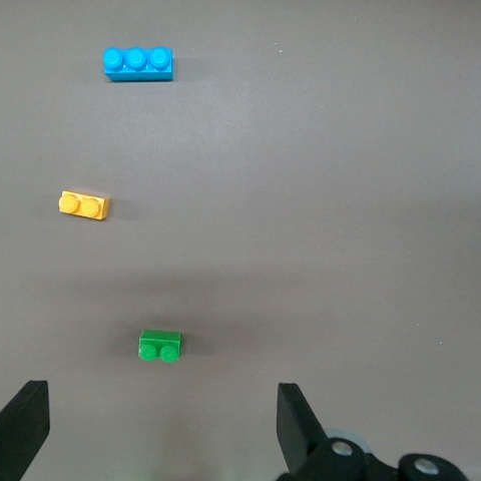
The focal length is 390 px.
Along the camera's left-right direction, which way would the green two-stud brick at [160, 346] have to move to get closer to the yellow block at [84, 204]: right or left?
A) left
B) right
A)
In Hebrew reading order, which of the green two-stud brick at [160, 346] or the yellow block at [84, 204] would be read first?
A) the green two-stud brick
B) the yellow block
A)
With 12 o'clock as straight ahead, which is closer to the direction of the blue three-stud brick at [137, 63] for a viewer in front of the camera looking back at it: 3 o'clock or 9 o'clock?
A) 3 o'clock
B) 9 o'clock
A)
